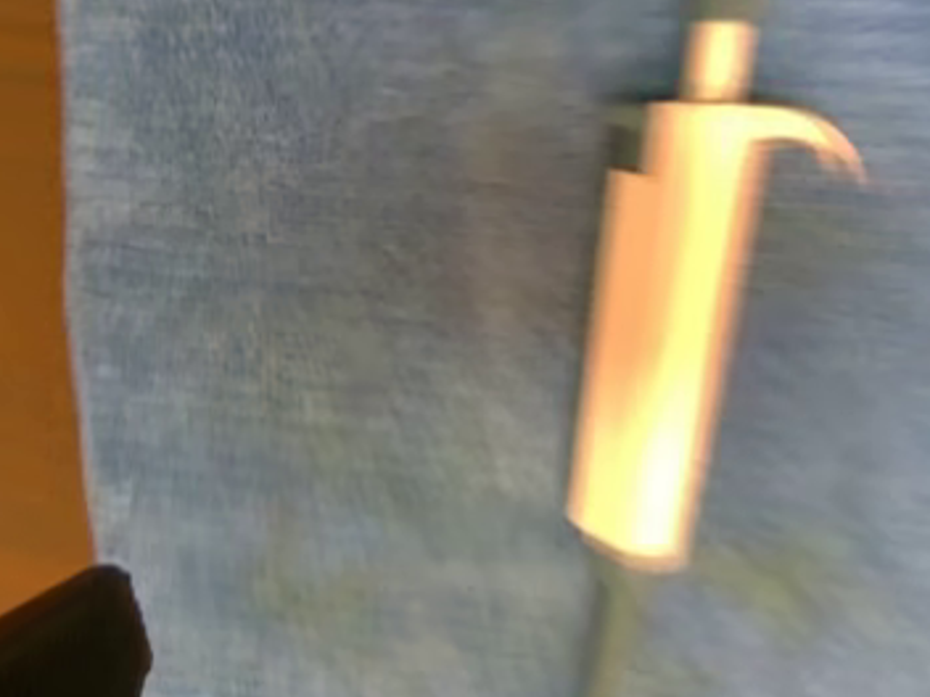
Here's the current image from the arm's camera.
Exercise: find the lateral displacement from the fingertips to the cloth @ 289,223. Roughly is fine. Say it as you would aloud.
left three inches
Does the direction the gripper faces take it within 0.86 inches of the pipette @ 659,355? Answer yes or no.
no
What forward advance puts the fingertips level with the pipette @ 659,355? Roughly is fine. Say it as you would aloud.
five inches
